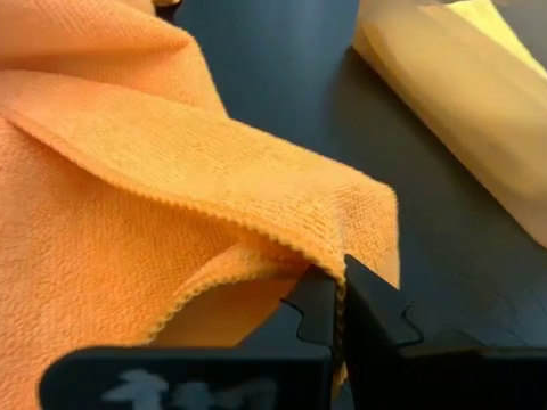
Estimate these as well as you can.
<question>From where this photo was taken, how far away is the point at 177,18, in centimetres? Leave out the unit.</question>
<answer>27.4</answer>
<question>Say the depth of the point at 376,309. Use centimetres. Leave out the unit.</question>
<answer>6.9</answer>
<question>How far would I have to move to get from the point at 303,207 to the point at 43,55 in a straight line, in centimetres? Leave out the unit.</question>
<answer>12.7</answer>
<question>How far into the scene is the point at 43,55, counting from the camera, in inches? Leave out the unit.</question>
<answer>6.0</answer>
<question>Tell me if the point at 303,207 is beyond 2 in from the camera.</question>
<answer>Yes.</answer>
